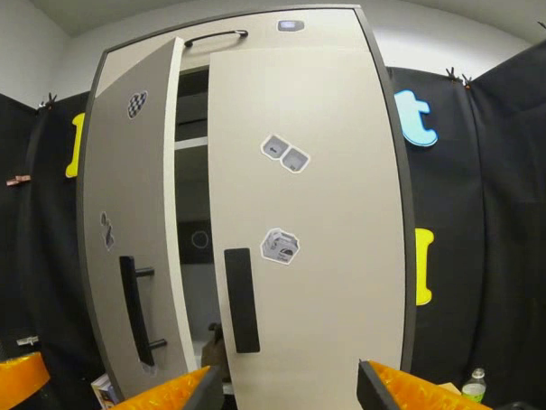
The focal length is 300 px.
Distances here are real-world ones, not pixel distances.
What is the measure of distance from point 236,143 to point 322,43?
26.1 centimetres

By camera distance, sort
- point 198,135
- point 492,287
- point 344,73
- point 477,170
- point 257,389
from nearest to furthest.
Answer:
point 257,389, point 344,73, point 198,135, point 492,287, point 477,170

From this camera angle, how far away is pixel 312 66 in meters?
0.402

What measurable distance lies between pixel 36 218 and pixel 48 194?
114mm

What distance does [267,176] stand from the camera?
0.373 metres

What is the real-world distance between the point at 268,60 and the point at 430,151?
908 mm

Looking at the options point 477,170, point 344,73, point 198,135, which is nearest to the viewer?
point 344,73

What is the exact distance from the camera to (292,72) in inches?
15.72

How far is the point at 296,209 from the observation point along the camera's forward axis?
0.367m

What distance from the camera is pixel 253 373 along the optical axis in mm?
330

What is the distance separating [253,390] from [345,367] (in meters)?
0.137

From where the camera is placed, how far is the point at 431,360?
0.904 metres

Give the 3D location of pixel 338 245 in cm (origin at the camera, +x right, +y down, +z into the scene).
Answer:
(8.5, 5.8, 36.1)

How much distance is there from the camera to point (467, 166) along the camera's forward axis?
102.7 cm

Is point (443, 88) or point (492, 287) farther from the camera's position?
point (443, 88)

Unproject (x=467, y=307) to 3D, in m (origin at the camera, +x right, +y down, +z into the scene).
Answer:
(0.814, 0.455, 0.932)

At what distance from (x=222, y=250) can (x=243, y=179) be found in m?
0.107

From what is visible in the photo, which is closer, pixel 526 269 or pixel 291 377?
pixel 291 377

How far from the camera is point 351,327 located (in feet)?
1.127

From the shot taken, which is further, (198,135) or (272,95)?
(198,135)

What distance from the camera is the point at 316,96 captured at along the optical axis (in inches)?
15.45

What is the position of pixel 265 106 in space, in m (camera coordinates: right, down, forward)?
(-0.011, -0.159, 0.389)

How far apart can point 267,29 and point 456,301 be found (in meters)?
1.199
